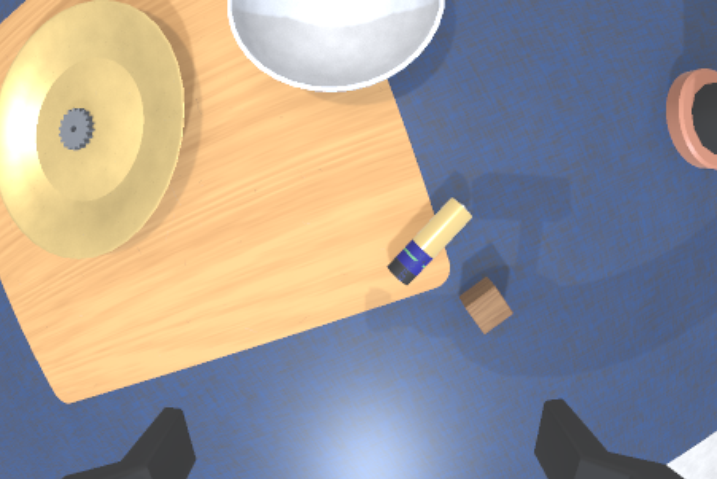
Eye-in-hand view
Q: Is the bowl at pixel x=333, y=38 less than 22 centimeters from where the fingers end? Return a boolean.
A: False
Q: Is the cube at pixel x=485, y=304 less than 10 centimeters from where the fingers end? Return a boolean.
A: False
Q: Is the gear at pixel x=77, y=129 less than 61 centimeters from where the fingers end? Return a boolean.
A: True
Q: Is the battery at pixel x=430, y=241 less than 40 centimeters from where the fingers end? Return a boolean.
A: True
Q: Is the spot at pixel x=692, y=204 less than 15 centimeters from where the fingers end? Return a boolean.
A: False
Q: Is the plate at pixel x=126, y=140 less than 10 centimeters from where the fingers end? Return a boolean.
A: False
